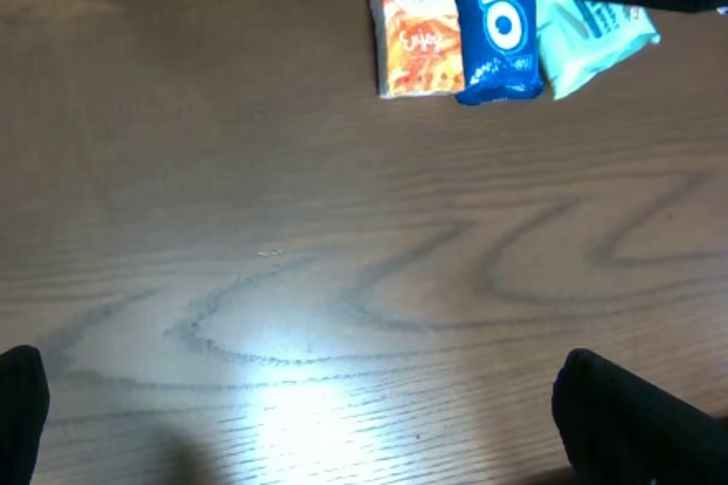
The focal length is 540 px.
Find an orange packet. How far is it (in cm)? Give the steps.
Position in the image: (413, 4)
Edge pixels: (378, 40), (460, 33)
Span in the image = sqrt((460 - 378)^2 + (40 - 33)^2) = 82 px
Actual span ≈ 5.4 cm
Depth = focal length * actual span / span in the image = 540 * 5.4 / 82 = 35.6 cm
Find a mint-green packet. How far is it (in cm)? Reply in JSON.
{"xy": [593, 33], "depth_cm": 34.9}
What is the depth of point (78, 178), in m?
0.345
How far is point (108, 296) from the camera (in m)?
0.350
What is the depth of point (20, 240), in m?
0.342
